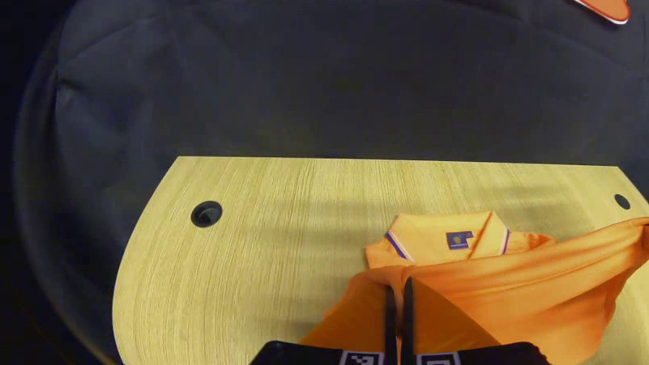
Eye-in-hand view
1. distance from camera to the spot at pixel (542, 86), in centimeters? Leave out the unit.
26.5
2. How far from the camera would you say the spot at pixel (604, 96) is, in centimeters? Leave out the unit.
22.3
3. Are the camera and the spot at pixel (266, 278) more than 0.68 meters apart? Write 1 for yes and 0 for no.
0
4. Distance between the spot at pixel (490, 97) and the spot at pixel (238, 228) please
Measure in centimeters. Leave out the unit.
44.5
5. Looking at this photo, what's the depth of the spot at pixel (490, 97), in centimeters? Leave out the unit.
31.5
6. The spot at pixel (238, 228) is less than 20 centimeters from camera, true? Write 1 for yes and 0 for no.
0
